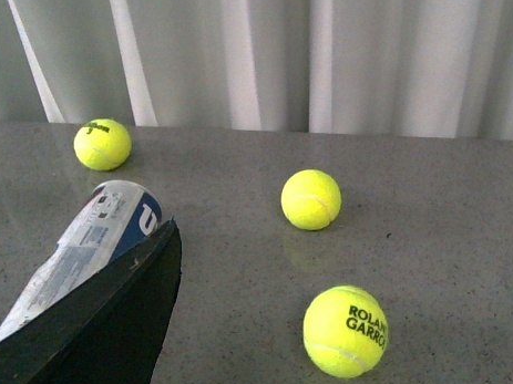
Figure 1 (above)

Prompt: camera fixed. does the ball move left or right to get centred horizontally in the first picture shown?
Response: Left

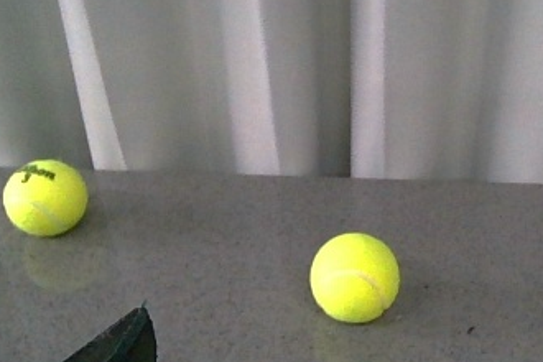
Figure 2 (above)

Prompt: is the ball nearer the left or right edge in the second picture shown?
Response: Right

